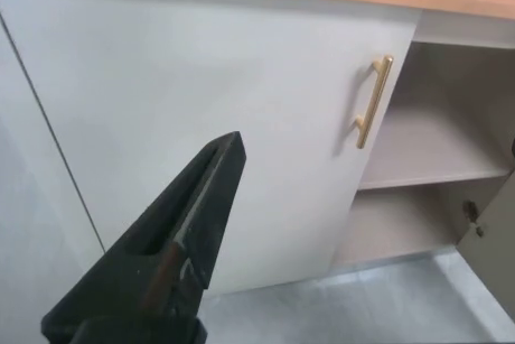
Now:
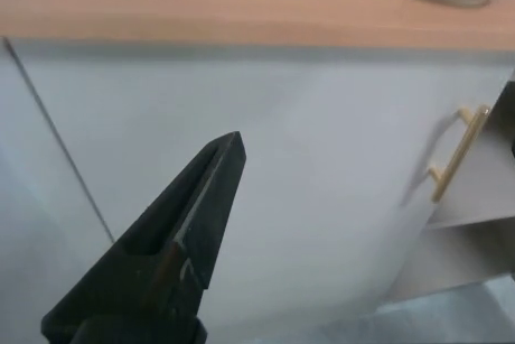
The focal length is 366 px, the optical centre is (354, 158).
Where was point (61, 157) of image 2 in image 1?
[17, 76]
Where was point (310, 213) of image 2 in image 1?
[248, 156]
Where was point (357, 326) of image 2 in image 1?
[310, 293]
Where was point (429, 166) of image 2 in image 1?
[354, 117]
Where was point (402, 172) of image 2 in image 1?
[329, 120]
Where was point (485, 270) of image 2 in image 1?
[430, 241]
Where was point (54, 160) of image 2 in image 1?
[10, 79]
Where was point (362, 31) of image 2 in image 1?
out of view
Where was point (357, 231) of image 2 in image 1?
[295, 180]
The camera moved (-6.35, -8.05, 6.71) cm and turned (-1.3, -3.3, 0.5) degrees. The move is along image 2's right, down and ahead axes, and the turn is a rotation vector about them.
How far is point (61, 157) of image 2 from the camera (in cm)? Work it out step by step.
Same point in image 1: (17, 76)
Lens distortion: too large to triangulate
Depth ≈ 28.7 cm
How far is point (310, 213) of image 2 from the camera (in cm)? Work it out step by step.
Same point in image 1: (248, 156)
Lens distortion: small
Without the rotation = (248, 156) rotated by (1.3, 3.3, -0.5) degrees = (270, 149)
Disparity in y = 149 − 213 = -64 px
Pixels from centre = 149 − 158 = -9 px
Depth = (focal length × move down − pixels from centre × move ahead) ÷ disparity = (366 × (-8.05) − (-9) × 6.71) ÷ (-64) = (-2946.3 − (-60.39)) ÷ (-64) = -2885.91 ÷ (-64) = 45.1 cm
